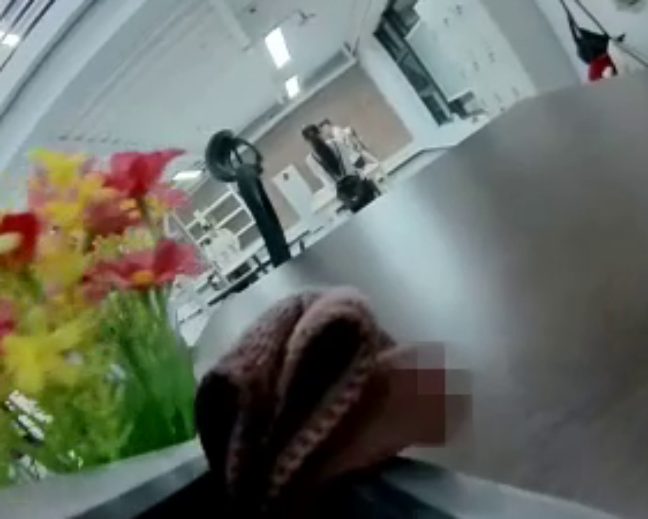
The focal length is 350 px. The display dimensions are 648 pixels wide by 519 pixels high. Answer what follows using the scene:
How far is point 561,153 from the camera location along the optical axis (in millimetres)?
334

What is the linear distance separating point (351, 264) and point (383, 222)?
11.9 cm

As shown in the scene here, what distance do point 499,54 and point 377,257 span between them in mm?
2795

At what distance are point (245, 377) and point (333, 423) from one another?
0.072 feet

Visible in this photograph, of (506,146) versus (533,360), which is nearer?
(533,360)

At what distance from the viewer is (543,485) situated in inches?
4.15

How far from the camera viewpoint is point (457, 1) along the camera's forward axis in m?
2.294

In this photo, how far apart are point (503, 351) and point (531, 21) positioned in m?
2.993

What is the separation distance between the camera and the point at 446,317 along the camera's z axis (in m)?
0.238

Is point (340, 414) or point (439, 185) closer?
point (340, 414)

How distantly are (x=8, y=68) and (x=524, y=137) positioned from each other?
304.9 centimetres

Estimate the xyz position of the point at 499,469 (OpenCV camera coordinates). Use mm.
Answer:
(73, 83, 123)

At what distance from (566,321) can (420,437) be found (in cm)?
13.5

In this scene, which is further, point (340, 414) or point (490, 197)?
point (490, 197)

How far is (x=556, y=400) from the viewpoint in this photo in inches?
5.21

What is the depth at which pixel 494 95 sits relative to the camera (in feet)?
9.211

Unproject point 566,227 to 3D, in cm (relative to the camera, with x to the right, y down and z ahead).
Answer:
(17.4, -2.4, 23.1)

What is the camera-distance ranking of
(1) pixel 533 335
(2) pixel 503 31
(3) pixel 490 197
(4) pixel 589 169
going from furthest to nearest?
(2) pixel 503 31 > (3) pixel 490 197 > (4) pixel 589 169 > (1) pixel 533 335

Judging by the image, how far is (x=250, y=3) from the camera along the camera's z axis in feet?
9.531

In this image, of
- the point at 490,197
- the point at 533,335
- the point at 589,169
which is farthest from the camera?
the point at 490,197

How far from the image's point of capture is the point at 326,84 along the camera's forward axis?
543.3 centimetres

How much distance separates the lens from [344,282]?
1.380 ft

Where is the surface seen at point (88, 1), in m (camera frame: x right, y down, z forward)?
(-1.446, -1.696, 1.631)
